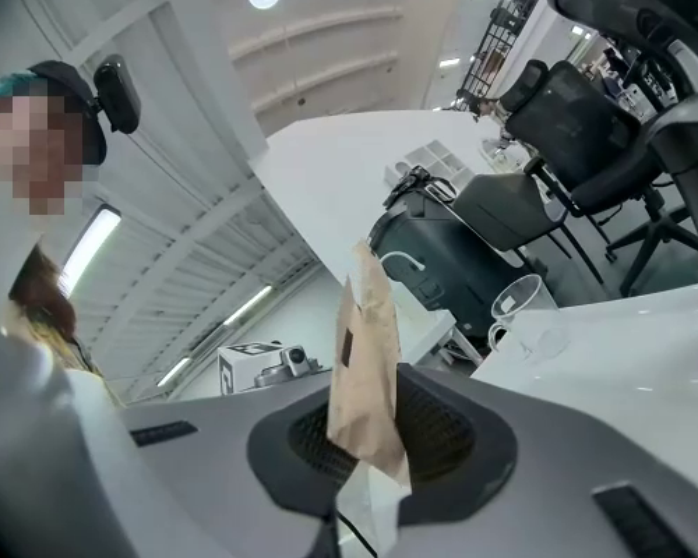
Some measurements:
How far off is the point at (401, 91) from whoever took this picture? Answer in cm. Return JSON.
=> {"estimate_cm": 517.6}
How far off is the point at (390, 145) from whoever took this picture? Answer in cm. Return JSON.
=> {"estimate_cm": 250.7}
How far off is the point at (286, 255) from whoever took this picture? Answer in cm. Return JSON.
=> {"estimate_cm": 414.0}
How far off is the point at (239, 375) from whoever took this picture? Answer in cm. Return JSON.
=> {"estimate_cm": 18.7}
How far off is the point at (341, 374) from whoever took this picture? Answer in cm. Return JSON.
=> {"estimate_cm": 7.9}
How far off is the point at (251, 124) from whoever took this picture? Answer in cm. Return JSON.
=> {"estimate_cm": 138.7}
